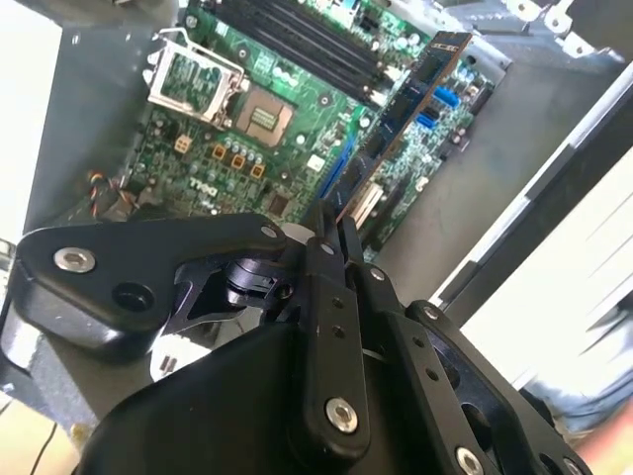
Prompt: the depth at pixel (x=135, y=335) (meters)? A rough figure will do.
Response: 0.06 m.

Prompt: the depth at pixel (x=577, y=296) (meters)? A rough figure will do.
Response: 0.45 m.

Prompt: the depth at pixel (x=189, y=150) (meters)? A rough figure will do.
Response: 0.34 m.

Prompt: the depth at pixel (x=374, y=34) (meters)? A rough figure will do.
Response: 0.30 m.

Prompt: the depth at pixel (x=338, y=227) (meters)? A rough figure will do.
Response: 0.15 m.

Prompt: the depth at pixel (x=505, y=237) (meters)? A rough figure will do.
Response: 0.22 m.

